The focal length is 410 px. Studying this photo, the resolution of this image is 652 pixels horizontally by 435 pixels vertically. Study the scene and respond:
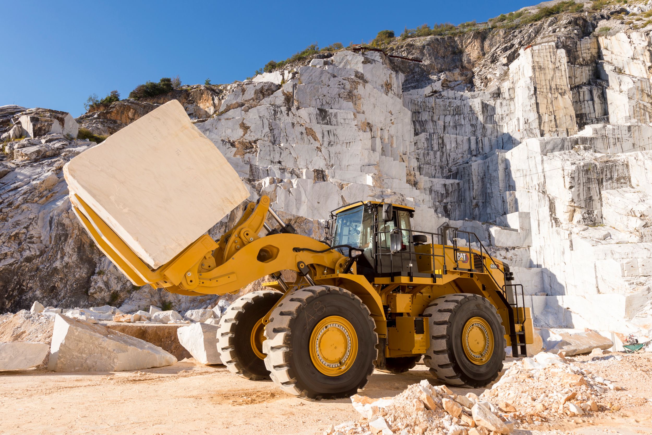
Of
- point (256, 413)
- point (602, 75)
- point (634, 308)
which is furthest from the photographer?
point (602, 75)

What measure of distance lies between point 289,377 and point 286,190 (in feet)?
69.8

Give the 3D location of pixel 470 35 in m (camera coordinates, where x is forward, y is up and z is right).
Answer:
(53.81, 23.71, 18.86)

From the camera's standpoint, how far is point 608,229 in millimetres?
28266

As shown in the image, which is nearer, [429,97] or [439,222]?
[439,222]

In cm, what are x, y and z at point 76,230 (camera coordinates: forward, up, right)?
(2159, -67, -1308)

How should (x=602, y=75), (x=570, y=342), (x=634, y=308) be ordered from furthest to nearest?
(x=602, y=75)
(x=634, y=308)
(x=570, y=342)

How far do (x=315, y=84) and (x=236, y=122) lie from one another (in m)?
8.10

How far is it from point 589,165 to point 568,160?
5.09 ft

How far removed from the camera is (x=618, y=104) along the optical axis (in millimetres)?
39844

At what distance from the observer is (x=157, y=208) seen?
15.9 ft

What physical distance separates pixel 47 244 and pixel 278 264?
2026 cm

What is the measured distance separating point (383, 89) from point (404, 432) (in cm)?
3961

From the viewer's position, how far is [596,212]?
29703mm

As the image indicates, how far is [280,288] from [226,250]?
182 cm

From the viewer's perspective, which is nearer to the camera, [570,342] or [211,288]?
[211,288]

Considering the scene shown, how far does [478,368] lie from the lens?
290 inches

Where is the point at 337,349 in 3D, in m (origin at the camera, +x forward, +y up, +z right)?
(5.71, -1.82, 0.16)

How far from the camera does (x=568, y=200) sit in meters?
30.3

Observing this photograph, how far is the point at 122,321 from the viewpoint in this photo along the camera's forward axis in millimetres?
12992

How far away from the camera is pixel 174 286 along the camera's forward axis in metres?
5.20

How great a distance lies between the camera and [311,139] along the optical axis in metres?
32.6

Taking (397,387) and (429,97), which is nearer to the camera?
(397,387)
